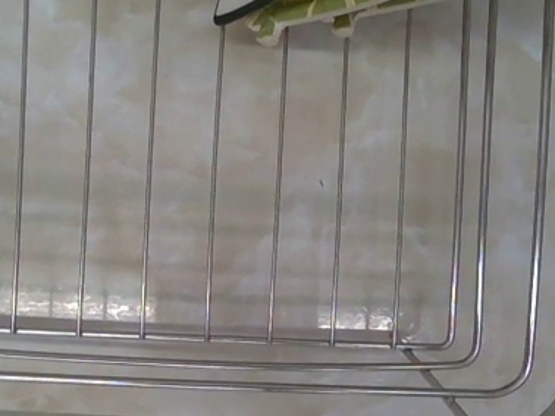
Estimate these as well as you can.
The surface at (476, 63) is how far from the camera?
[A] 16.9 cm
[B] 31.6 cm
B
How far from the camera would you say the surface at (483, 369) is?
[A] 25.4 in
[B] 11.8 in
B
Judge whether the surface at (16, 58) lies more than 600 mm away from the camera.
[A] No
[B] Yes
A
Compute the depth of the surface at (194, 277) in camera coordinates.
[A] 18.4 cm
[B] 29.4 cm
B
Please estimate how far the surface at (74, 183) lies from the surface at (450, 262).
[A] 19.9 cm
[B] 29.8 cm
A
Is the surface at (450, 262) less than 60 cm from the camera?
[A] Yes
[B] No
A
